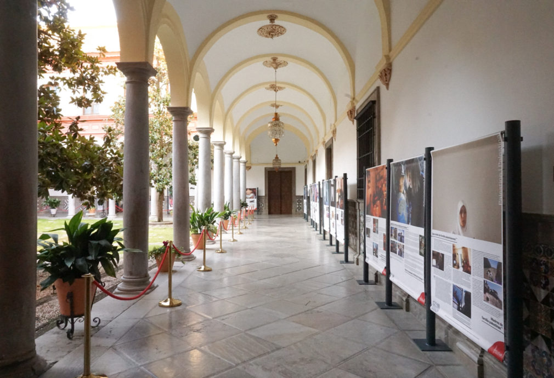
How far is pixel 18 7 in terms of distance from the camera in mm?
2766

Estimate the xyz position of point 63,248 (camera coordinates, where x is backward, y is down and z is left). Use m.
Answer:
(-3.79, 0.60, 2.16)

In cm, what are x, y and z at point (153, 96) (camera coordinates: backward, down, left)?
(-1648, -407, 545)

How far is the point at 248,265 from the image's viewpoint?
7.56 metres

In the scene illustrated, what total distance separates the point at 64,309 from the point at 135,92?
3.09 m

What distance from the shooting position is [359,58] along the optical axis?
812 centimetres

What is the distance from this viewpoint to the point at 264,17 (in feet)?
28.3

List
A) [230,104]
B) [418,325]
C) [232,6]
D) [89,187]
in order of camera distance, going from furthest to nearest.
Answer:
1. [230,104]
2. [232,6]
3. [89,187]
4. [418,325]

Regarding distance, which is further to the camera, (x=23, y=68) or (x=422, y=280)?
(x=422, y=280)

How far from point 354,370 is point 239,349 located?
105 centimetres

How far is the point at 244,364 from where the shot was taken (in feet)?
10.2

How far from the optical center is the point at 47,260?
12.2ft

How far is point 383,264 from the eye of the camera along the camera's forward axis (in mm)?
4617

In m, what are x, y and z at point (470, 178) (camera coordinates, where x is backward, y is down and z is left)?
(-2.62, -0.07, -1.36)

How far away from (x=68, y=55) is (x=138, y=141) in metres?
1.67

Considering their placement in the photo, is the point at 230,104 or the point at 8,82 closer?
the point at 8,82

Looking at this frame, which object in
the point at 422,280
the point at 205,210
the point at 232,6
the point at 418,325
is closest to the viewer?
the point at 422,280

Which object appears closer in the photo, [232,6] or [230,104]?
[232,6]

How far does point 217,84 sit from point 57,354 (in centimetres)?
932

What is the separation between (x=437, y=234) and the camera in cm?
308

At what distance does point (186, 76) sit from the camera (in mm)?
7984

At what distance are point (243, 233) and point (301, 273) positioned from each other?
24.8 feet

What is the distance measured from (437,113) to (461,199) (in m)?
1.58
